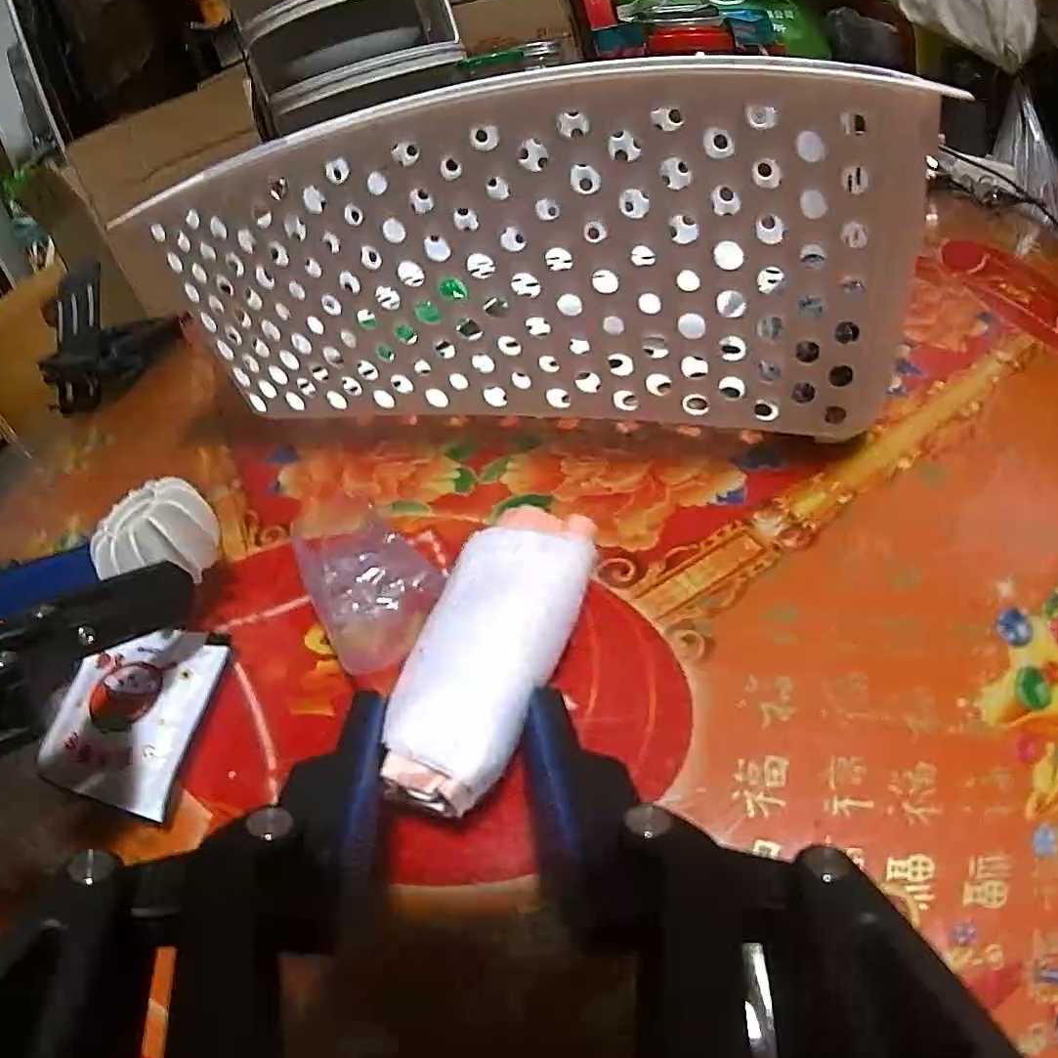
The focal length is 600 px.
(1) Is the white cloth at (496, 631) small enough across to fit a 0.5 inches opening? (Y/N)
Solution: N
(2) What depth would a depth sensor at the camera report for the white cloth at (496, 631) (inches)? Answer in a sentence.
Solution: That's 4.9 inches.
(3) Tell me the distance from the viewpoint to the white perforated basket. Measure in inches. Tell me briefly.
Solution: Approximately 5.2 inches.
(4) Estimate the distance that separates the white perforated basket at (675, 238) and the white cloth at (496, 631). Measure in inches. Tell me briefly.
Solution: Roughly 4.3 inches in a straight line.
